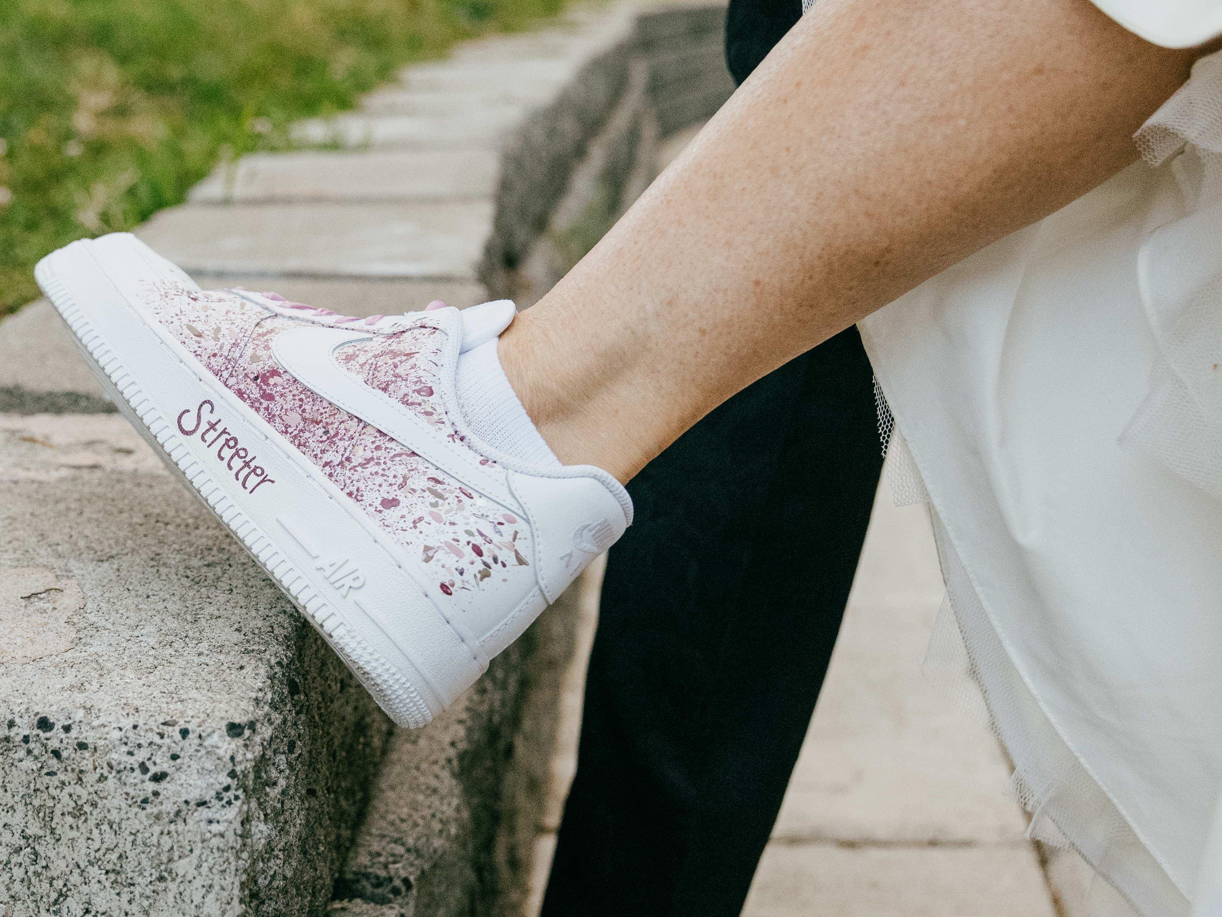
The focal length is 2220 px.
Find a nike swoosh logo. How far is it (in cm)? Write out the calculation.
Location: (381, 411)
Edge pixels: (283, 334), (524, 513)
Size in pixels = √((524 − 283)² + (513 − 334)²) = 300 px
Physical size ≈ 13.5 cm
Depth = focal length × physical size / size in pixels = 2220 × 13.5 / 300 = 99.9 cm
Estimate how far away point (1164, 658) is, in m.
0.93
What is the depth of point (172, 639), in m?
1.00
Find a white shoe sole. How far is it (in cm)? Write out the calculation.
Location: (273, 508)
Edge pixels: (58, 255), (449, 699)
Size in pixels = √((449 − 58)² + (699 − 255)²) = 592 px
Physical size ≈ 26.3 cm
Depth = focal length × physical size / size in pixels = 2220 × 26.3 / 592 = 98.6 cm
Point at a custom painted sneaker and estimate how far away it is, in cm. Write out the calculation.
Location: (342, 465)
Edge pixels: (60, 250), (537, 613)
Size in pixels = √((537 − 60)² + (613 − 250)²) = 599 px
Physical size ≈ 26.7 cm
Depth = focal length × physical size / size in pixels = 2220 × 26.7 / 599 = 99.0 cm
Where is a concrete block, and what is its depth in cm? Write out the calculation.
Location: (353, 175)
Edge pixels: (190, 188), (496, 172)
Size in pixels = √((496 − 190)² + (188 − 172)²) = 306 px
Physical size ≈ 28.9 cm
Depth = focal length × physical size / size in pixels = 2220 × 28.9 / 306 = 209.7 cm
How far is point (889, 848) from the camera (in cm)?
161.5
